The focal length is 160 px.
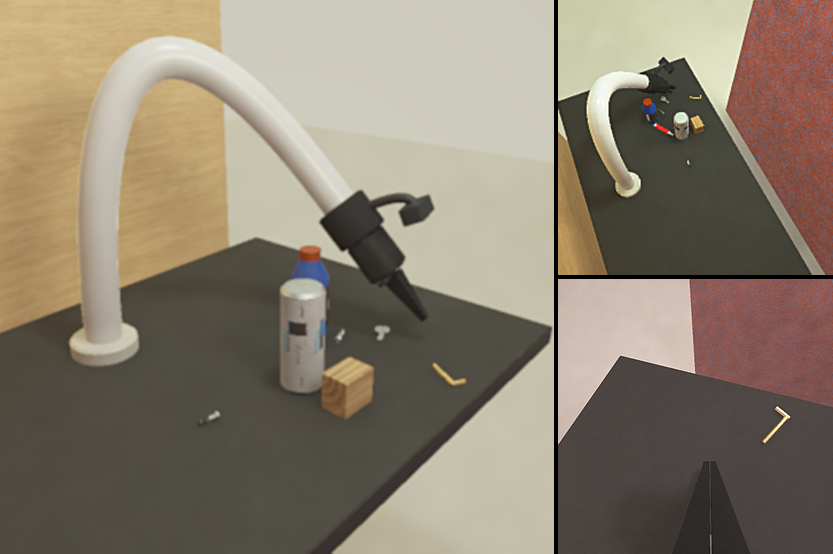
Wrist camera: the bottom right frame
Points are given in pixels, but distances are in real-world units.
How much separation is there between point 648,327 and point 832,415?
1500mm

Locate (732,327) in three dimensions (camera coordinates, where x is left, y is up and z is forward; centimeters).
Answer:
(-11.6, 28.1, 49.6)

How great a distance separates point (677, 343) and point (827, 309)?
41.83 inches

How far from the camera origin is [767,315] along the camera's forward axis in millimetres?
428

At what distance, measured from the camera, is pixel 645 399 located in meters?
0.204

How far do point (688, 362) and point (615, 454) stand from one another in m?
1.101

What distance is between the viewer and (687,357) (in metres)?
1.206

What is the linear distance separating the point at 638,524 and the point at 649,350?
4.215 ft

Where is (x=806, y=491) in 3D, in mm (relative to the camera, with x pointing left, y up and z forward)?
(-111, -75, 151)

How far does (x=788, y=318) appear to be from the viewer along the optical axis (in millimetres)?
416

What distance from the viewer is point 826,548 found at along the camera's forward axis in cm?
13.2

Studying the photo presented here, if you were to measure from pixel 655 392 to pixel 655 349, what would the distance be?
1.174 metres

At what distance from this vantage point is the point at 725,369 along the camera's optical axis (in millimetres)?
668

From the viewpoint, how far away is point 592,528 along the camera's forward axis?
149mm

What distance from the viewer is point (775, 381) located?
63.3 cm

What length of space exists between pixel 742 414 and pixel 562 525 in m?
0.207

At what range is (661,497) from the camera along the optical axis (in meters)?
0.157

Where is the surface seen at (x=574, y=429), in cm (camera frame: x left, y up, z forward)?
(13.7, -1.4, 19.1)
